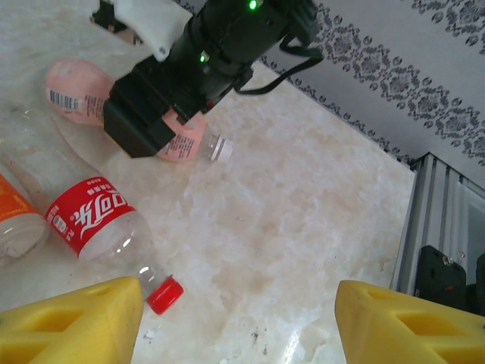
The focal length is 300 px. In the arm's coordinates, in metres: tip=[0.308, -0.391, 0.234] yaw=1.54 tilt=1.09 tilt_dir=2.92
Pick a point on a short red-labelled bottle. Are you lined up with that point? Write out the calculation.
Short red-labelled bottle: at (108, 235)
Where the gripper would land if it went straight down: (155, 351)
Gap right in the picture ≈ -0.057 m
Gap up in the picture ≈ 0.079 m
Picture right, in the arm's axes = (cos(yaw), sin(yaw)) = (cos(1.54), sin(1.54)) = (0.031, 1.000)
Picture up, in the arm's axes = (-sin(yaw), cos(yaw)) = (-1.000, 0.031)
Move = gap right × picture right + gap up × picture up = -0.057 × (0.031, 1.000) + 0.079 × (-1.000, 0.031) = (-0.081, -0.055) m
New position = tip + move = (0.308, -0.391) + (-0.081, -0.055) = (0.227, -0.446) m
Distance to move = √((-0.081)² + (-0.055)²) = 0.098 m
Lined up (within 0.02 m)? 0.098 ≥ 0.02, so no
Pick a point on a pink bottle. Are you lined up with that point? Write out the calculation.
Pink bottle: at (78, 86)
Where the gripper would land if it went straight down: (155, 351)
Gap right in the picture ≈ -0.122 m
Gap up in the picture ≈ 0.225 m
Picture right, in the arm's axes = (cos(yaw), sin(yaw)) = (cos(1.54), sin(1.54)) = (0.031, 1.000)
Picture up, in the arm's axes = (-sin(yaw), cos(yaw)) = (-1.000, 0.031)
Move = gap right × picture right + gap up × picture up = -0.122 × (0.031, 1.000) + 0.225 × (-1.000, 0.031) = (-0.229, -0.115) m
New position = tip + move = (0.308, -0.391) + (-0.229, -0.115) = (0.079, -0.506) m
Distance to move = √((-0.229)² + (-0.115)²) = 0.256 m
Lined up (within 0.02 m)? 0.256 ≥ 0.02, so no
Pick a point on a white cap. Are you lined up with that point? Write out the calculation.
White cap: at (224, 147)
Where the gripper would land if it went straight down: (155, 351)
Gap right in the picture ≈ 0.040 m
Gap up in the picture ≈ 0.205 m
Picture right, in the arm's axes = (cos(yaw), sin(yaw)) = (cos(1.54), sin(1.54)) = (0.031, 1.000)
Picture up, in the arm's axes = (-sin(yaw), cos(yaw)) = (-1.000, 0.031)
Move = gap right × picture right + gap up × picture up = 0.040 × (0.031, 1.000) + 0.205 × (-1.000, 0.031) = (-0.204, 0.046) m
New position = tip + move = (0.308, -0.391) + (-0.204, 0.046) = (0.104, -0.345) m
Distance to move = √((-0.204)² + 0.046²) = 0.209 m
Lined up (within 0.02 m)? 0.209 ≥ 0.02, so no
